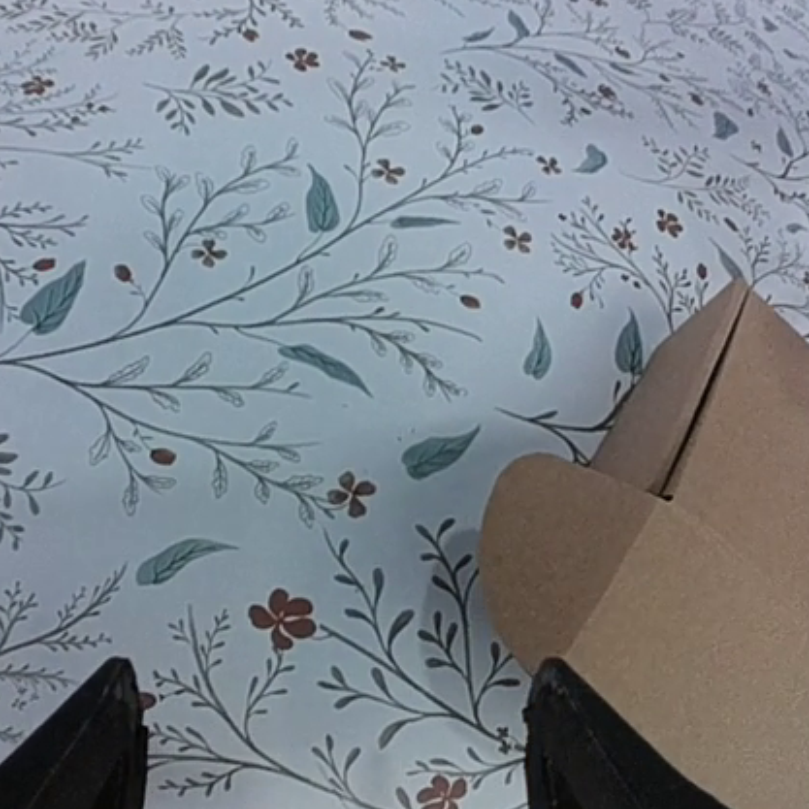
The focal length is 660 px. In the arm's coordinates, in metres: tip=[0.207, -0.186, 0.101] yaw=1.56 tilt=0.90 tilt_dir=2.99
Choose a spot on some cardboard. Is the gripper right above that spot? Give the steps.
Cardboard: pixel (709, 571)
Where the gripper would land: (275, 679)
Error right in the picture ≈ 0.107 m
Error up in the picture ≈ 0.022 m
Picture right, in the arm's axes = (cos(yaw), sin(yaw)) = (cos(1.56), sin(1.56)) = (0.011, 1.000)
Picture up, in the arm's axes = (-sin(yaw), cos(yaw)) = (-1.000, 0.011)
Move = error right × picture right + error up × picture up = 0.107 × (0.011, 1.000) + 0.022 × (-1.000, 0.011) = (-0.021, 0.107) m
New position = tip + move = (0.207, -0.186) + (-0.021, 0.107) = (0.186, -0.079) m
Distance to move = √((-0.021)² + 0.107²) = 0.109 m
Lined up (within 0.02 m)? 0.109 ≥ 0.02, so no
